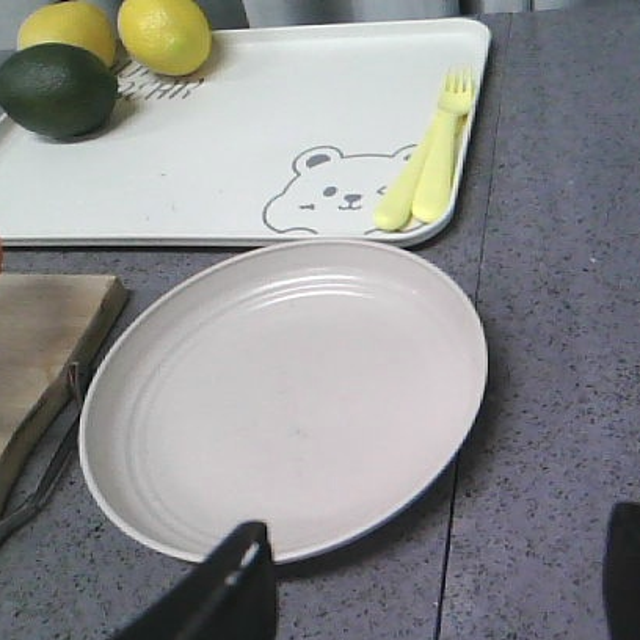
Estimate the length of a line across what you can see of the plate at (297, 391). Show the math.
Physical span ≈ 19.4 cm
Edge pixels: (87, 400), (480, 400)
Span in pixels = 480 − 87 = 393 px
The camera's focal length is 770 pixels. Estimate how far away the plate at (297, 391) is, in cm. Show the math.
Depth = focal length × physical span ÷ span in pixels = 770 × 19.4 ÷ 393 = 38.0 cm
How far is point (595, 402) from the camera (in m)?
0.371
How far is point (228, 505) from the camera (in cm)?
35.7
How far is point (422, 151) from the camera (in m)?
0.512
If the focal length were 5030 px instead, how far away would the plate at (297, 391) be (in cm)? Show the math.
Depth = focal length × physical span ÷ span in pixels = 5030 × 19.4 ÷ 393 = 248.3 cm
